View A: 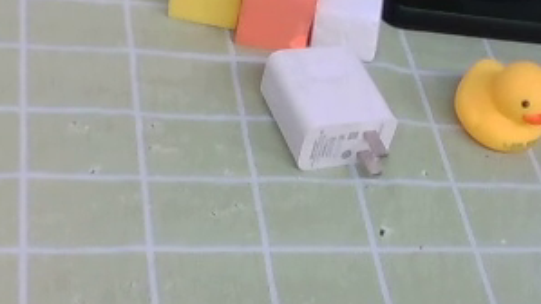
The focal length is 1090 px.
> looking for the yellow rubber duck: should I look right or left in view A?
right
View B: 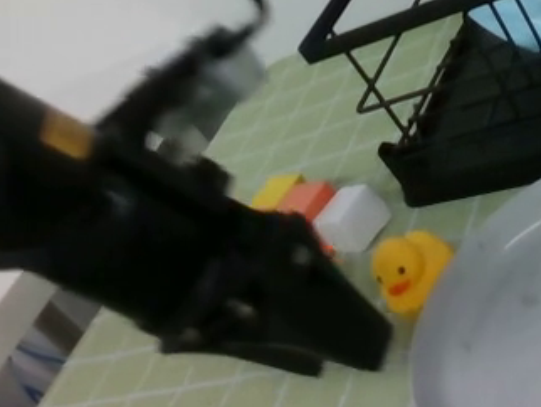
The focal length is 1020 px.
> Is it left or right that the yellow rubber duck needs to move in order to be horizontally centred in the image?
left
